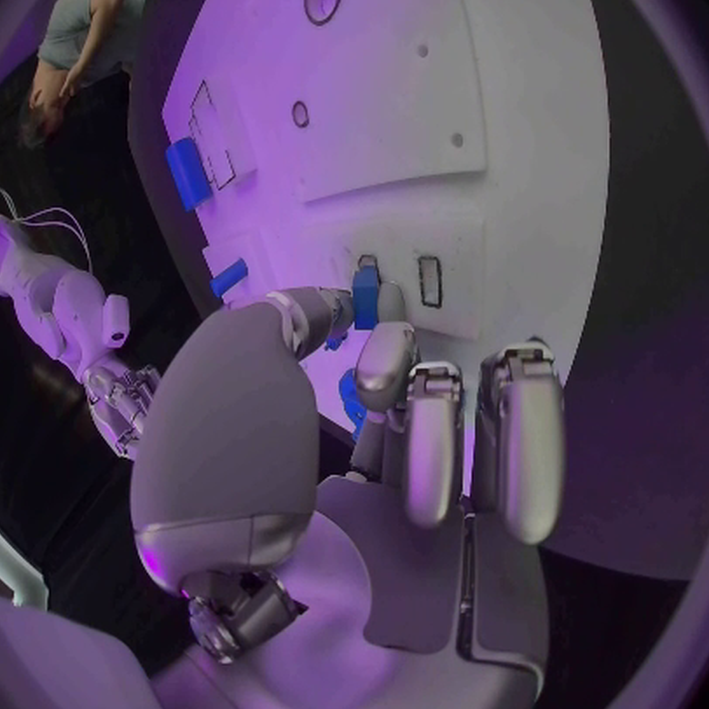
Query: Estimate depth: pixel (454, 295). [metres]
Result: 0.11m from the camera.
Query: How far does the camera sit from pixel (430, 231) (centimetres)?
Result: I'd say 10cm.
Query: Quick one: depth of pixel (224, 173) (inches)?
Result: 5in or so.
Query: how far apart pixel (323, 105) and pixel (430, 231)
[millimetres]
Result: Roughly 71mm in a straight line.
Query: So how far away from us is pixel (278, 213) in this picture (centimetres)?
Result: I'd say 16cm.
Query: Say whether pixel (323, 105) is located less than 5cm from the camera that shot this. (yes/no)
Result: No
